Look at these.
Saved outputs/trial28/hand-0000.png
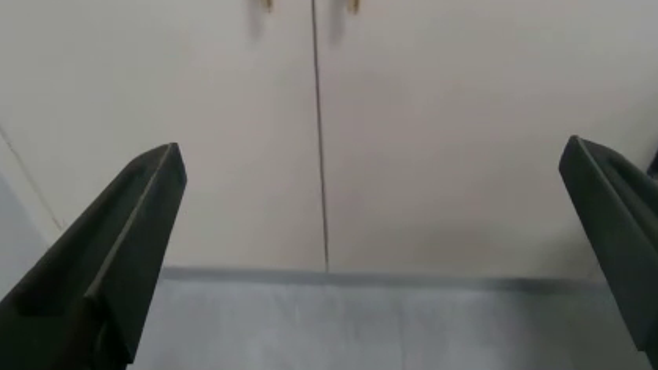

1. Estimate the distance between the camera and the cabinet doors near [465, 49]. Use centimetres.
It's roughly 50.7 cm from the lens.
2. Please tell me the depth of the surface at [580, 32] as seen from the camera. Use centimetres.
Roughly 49.0 cm from the viewpoint.
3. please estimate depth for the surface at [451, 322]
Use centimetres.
The camera is 81.7 cm from the surface at [451, 322].
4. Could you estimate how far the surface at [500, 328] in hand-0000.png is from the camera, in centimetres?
It's 80.9 cm away.
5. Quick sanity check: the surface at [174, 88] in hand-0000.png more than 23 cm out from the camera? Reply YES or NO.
YES
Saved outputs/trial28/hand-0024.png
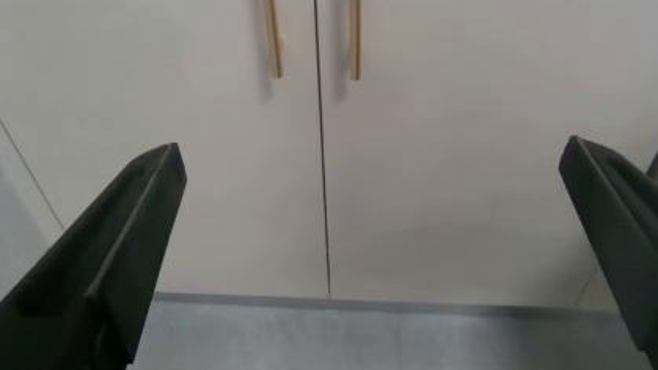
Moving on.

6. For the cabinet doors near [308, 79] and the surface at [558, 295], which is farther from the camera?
It would be the surface at [558, 295].
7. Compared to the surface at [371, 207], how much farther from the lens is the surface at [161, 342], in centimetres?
20.7 cm farther.
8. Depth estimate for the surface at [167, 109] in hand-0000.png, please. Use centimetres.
Maybe 57.3 cm.
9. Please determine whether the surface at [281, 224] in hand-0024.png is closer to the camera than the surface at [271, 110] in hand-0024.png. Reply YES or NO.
NO
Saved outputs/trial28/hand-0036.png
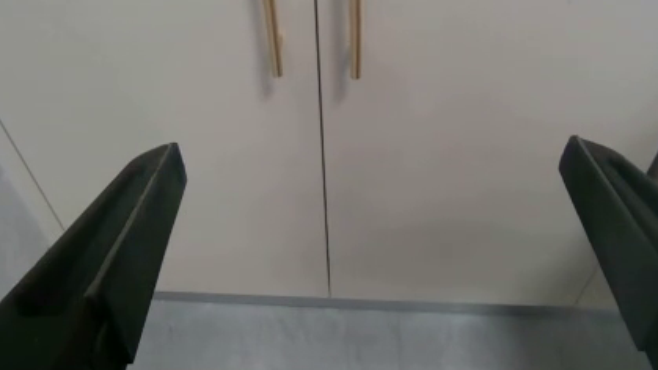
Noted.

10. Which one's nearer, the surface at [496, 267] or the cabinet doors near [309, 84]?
That would be the cabinet doors near [309, 84].
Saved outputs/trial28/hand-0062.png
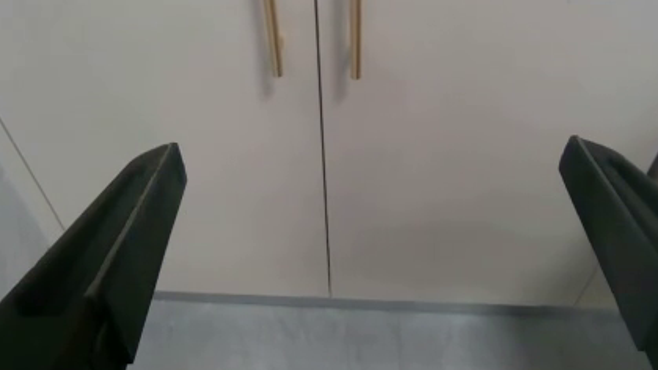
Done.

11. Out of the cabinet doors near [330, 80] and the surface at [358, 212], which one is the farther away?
The surface at [358, 212], it's more distant.
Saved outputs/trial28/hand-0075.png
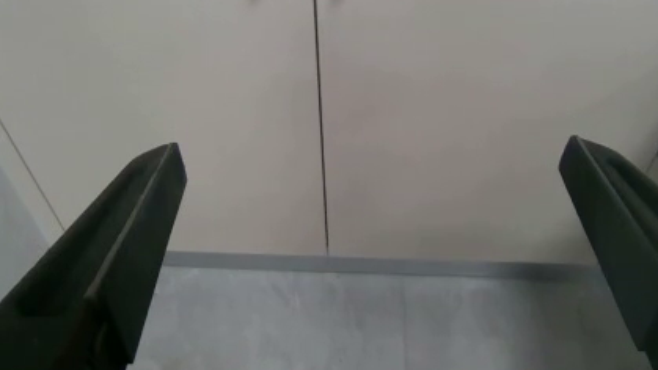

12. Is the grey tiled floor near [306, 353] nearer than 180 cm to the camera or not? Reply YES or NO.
YES
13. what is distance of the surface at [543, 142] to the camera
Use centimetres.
I'd estimate 58.9 cm.
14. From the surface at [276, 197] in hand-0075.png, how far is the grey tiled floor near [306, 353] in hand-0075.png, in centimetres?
About 25.3 cm.
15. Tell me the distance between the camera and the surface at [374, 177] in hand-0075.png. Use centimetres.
Close to 63.8 cm.
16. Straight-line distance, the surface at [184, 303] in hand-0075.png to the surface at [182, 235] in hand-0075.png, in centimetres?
It comes to 14.0 cm.
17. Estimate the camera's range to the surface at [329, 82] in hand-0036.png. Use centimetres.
Approximately 54.1 cm.
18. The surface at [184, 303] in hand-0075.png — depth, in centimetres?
Its depth is about 80.8 cm.
